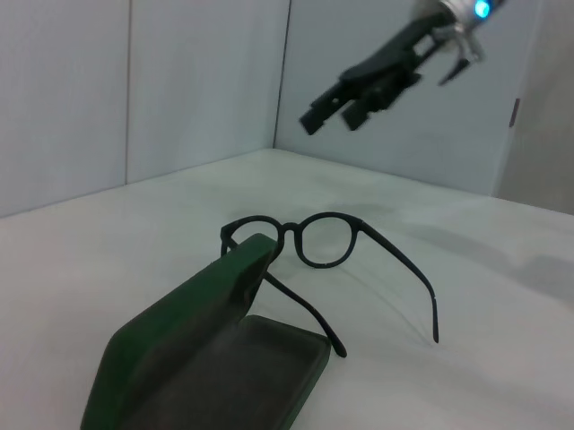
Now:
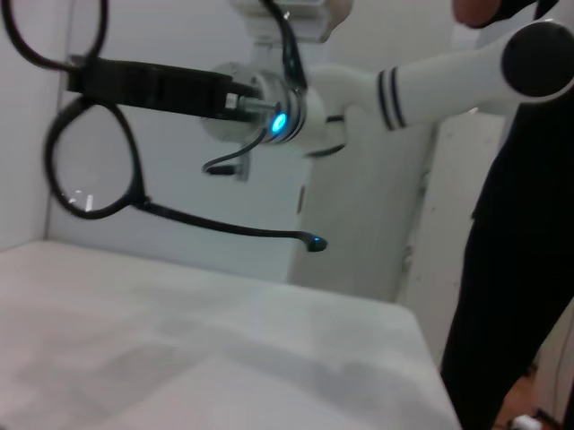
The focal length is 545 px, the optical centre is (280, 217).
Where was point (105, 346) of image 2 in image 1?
[326, 227]
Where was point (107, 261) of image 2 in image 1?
[323, 167]
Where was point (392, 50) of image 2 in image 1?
out of view
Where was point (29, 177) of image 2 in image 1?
[262, 92]
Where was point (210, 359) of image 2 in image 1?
[414, 246]
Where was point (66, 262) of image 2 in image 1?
[290, 165]
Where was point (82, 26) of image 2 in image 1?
out of view
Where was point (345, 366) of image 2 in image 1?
[548, 267]
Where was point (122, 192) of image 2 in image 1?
hidden
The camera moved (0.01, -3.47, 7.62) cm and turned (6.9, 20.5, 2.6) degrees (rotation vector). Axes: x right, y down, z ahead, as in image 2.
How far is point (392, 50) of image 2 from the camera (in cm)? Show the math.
Same point in image 1: out of view, so can't triangulate
Depth by eye ≈ 185.7 cm
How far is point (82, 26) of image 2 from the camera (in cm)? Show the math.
Same point in image 1: out of view, so can't triangulate
Depth by eye ≈ 81.4 cm
